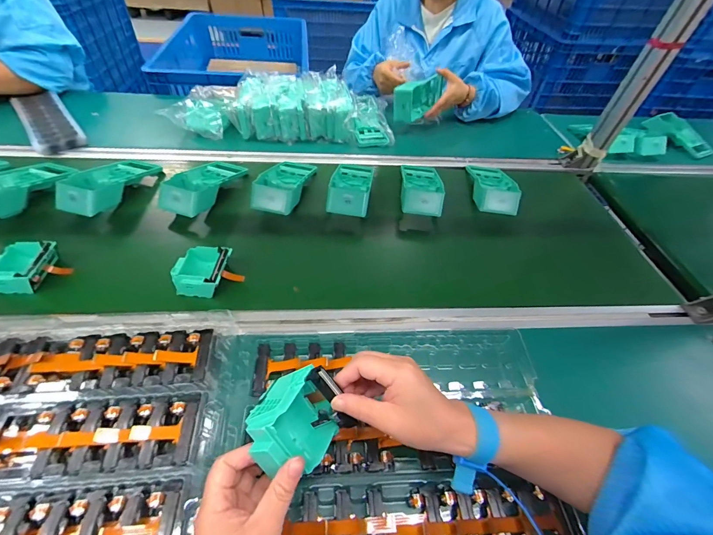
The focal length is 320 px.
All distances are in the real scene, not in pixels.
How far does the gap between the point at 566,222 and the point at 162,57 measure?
1393mm

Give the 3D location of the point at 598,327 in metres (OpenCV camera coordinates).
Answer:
(0.386, 0.096, 0.510)

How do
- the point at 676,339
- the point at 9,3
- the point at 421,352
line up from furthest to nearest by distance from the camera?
the point at 9,3 → the point at 676,339 → the point at 421,352

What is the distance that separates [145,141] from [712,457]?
1.231 metres

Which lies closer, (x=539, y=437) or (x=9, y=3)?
(x=539, y=437)

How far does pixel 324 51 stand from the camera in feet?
6.576

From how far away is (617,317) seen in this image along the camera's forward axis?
1.753 feet

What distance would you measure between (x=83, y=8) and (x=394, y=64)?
168.8cm

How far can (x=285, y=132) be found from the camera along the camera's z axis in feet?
2.620

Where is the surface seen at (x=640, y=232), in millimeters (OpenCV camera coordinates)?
(688, -85, 778)

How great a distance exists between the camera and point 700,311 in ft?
1.749

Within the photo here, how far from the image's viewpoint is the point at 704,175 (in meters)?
0.945

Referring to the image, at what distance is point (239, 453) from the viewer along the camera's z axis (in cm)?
27.1

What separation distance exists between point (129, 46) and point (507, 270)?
252.5 cm

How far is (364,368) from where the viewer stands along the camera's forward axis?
293 millimetres

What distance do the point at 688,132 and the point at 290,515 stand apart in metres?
1.746

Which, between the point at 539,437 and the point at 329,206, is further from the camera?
the point at 329,206

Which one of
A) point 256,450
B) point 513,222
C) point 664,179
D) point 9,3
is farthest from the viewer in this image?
point 664,179

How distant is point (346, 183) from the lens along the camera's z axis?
687 millimetres

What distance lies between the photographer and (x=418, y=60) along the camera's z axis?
1030 mm

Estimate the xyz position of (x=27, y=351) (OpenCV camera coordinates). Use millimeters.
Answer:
(-393, 100, 380)

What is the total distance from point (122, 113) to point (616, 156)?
1.465 meters

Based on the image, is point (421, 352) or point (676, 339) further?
point (676, 339)
